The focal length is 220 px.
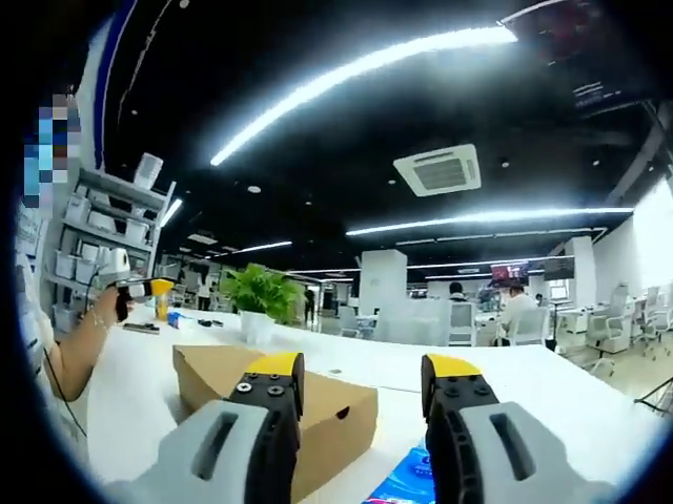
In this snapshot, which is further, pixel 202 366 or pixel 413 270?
pixel 413 270

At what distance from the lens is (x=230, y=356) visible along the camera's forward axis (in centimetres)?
28.7

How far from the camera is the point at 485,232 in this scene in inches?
165.33

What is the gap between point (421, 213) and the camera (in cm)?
369.4

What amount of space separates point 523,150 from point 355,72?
6.690 feet

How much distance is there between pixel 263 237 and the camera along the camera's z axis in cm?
506.2

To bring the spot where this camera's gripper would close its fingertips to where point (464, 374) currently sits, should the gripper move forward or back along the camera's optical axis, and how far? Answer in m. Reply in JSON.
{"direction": "back", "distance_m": 0.053}

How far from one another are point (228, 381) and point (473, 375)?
238mm

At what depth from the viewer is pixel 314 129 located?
2080 mm

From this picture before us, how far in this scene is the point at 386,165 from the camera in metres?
2.59

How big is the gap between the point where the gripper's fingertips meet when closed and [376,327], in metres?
1.24

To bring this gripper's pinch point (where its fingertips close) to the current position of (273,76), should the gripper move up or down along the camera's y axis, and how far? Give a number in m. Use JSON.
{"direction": "up", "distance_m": 1.668}

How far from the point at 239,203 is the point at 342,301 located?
321.8 centimetres

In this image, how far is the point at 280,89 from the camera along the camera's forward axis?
1541 millimetres

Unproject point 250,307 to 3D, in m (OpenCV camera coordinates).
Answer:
(-0.415, 0.202, 0.801)

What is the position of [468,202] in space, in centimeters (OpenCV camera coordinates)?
(180.9, -87.1, 311.2)

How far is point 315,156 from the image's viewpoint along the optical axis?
8.280 feet

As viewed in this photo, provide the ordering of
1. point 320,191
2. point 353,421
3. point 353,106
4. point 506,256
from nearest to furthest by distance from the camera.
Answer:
point 353,421 < point 353,106 < point 320,191 < point 506,256

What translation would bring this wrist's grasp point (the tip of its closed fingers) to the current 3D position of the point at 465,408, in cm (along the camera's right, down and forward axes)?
(2.5, -0.5, -7.5)

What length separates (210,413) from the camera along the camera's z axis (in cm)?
4.9

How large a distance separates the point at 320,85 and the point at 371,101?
528 millimetres

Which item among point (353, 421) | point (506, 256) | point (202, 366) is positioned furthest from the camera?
point (506, 256)

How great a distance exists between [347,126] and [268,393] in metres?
2.41

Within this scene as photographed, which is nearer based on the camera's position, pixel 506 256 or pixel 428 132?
pixel 428 132

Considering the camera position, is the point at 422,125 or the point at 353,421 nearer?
the point at 353,421

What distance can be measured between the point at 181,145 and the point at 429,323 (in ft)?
11.41

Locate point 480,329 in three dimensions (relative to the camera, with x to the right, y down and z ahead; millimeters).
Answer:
(1576, 911, 2354)
